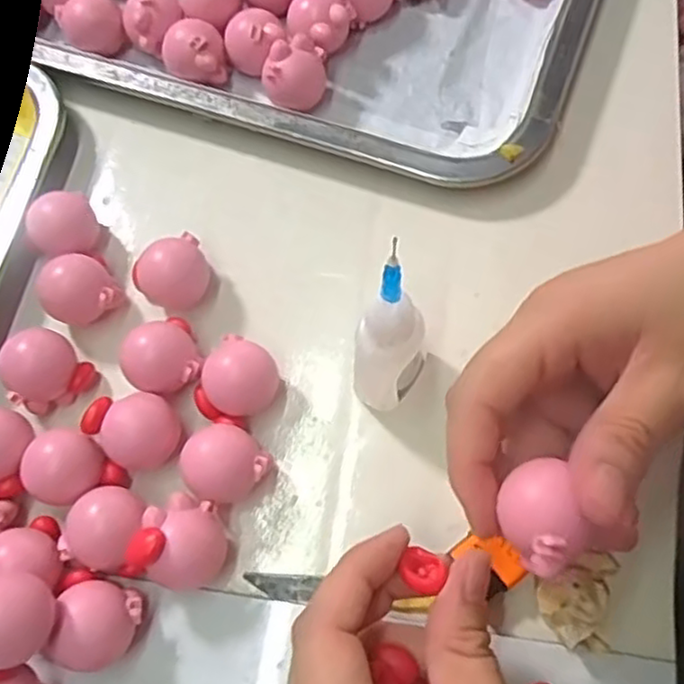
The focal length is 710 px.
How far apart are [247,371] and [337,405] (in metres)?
0.040

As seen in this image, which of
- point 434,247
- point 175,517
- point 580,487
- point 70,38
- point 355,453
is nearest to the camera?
point 580,487

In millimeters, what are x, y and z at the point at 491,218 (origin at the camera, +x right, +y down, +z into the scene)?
(66, -55, 314)

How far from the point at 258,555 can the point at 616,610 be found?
0.131 m

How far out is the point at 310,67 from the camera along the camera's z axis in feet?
1.056

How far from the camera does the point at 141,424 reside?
0.269 metres

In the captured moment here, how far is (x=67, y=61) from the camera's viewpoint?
34.1cm

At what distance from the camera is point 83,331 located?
30.5cm

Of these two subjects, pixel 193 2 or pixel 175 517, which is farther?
pixel 193 2

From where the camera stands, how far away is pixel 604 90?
33.3cm

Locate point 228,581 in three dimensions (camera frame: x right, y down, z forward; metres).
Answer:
(-0.043, 0.090, 0.265)

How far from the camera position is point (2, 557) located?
24.8 centimetres

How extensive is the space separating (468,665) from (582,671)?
0.074 metres

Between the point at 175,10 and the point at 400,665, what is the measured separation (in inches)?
11.93

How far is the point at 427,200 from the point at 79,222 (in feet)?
0.506

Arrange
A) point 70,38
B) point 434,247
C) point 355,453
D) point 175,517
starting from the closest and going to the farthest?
1. point 175,517
2. point 355,453
3. point 434,247
4. point 70,38

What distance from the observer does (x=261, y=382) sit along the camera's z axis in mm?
276

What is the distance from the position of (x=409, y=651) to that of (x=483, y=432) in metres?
0.072

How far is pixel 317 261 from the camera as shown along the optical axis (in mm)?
317

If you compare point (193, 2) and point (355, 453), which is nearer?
point (355, 453)

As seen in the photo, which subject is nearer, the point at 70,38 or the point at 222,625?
the point at 222,625

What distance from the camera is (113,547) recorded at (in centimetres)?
25.1

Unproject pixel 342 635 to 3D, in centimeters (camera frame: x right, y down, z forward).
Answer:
(0.0, 7.8, 18.8)
